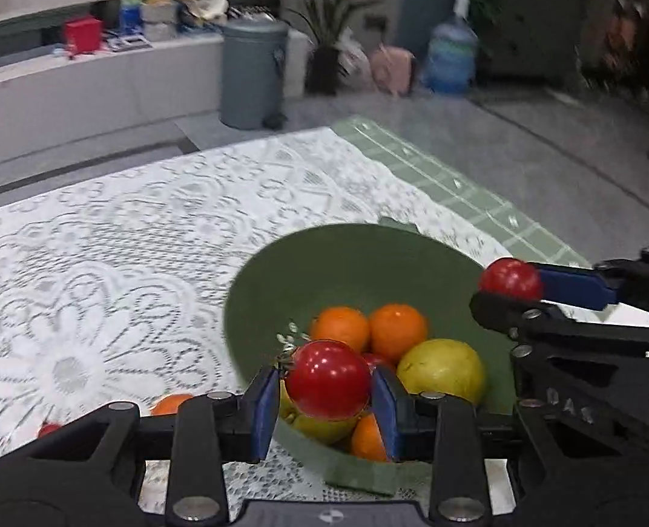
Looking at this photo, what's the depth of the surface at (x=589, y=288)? approximately 174 millimeters
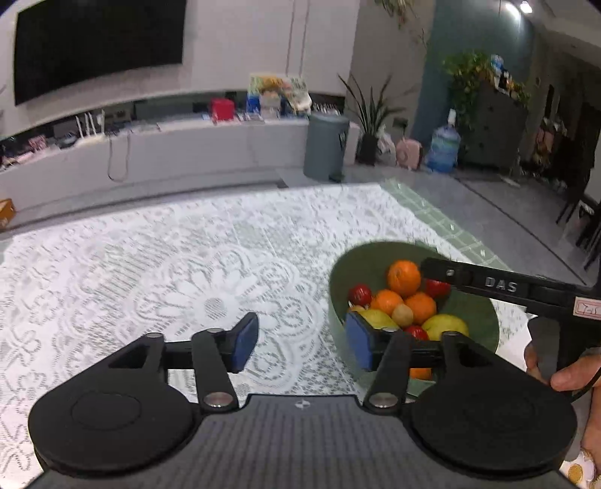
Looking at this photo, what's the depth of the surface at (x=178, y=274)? approximately 365 millimeters
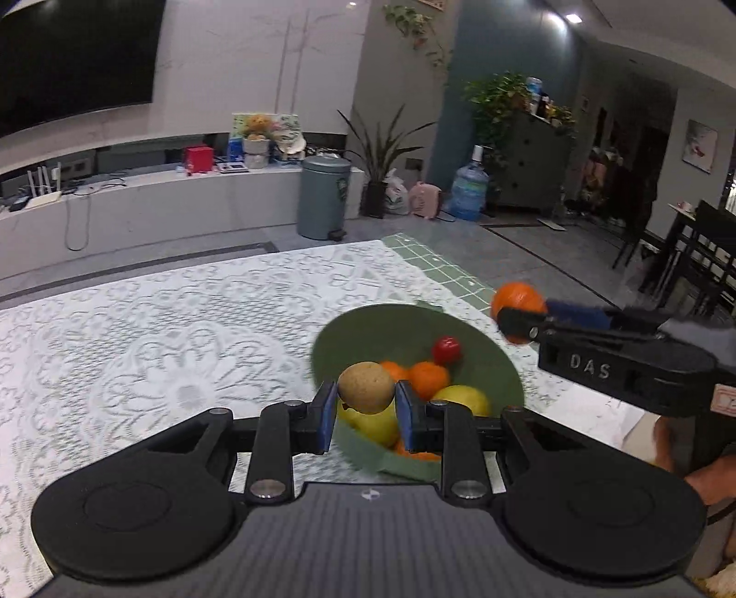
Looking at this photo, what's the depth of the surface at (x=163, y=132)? approximately 1371 millimeters
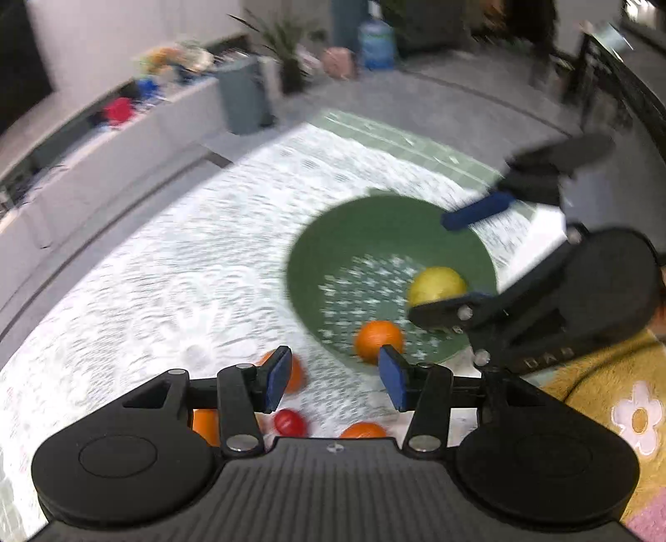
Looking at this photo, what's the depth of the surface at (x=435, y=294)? approximately 277 millimeters
